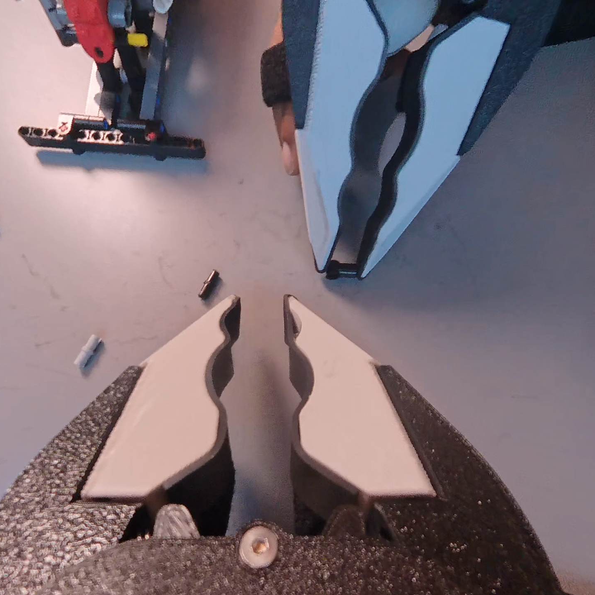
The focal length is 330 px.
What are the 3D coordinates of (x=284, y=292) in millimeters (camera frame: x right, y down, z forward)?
(-9, -1, 178)

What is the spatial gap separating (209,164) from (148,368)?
0.493ft

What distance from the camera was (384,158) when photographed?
217 millimetres

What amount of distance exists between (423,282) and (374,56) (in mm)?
104

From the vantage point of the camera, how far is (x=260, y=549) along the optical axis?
50mm

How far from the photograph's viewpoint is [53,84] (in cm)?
21.3

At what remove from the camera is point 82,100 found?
0.693 feet

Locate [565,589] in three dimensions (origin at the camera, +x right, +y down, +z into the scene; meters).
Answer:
(0.114, 0.126, 0.139)

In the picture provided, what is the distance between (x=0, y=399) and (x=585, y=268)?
0.31 meters

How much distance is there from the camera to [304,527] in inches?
5.31

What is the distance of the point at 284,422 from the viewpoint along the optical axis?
153 millimetres

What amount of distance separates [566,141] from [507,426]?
0.18 m

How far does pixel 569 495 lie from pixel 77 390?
23.5cm

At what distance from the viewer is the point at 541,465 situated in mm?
158

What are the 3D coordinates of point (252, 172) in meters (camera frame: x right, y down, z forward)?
(-0.029, -0.071, 0.205)

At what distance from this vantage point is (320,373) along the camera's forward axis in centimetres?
9.3

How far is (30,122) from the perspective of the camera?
0.20 meters
